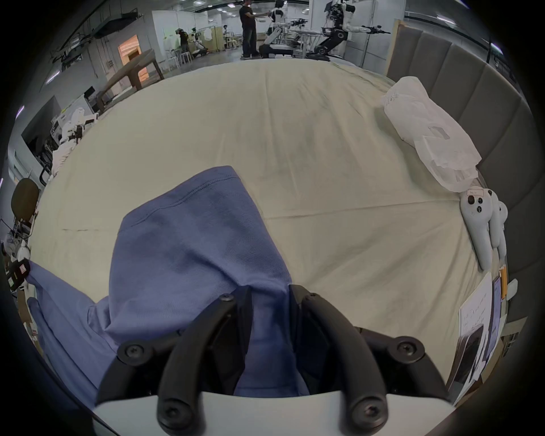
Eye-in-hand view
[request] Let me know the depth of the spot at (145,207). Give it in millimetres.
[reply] Approx. 137 mm.
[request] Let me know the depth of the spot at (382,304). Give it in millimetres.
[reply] Approx. 94 mm.
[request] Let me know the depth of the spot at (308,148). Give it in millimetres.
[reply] Approx. 164 mm.
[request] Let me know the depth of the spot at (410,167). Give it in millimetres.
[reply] Approx. 159 mm.
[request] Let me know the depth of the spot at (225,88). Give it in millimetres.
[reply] Approx. 263 mm.
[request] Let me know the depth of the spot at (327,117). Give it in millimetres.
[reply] Approx. 197 mm.
